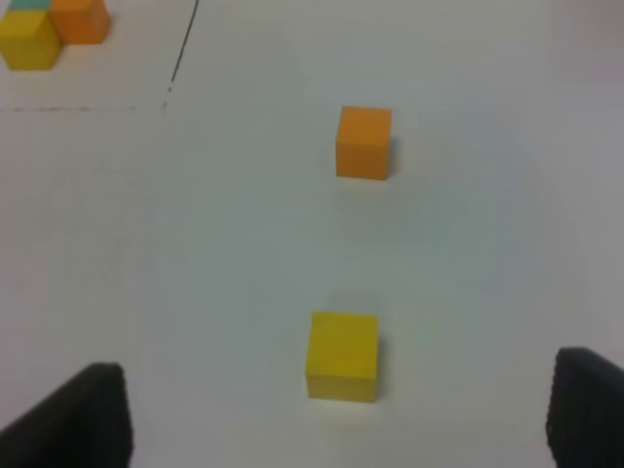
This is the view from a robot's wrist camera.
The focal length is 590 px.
Looking at the picture, what's the actual width of the orange block? In centimeters, please. Just the number.
Answer: 3.3
Need the orange block's length. In centimeters, please. Just the number.
Answer: 4.6
Along the viewing direction, how far away is the orange block? In centimeters, please. Just the number.
Answer: 37.0
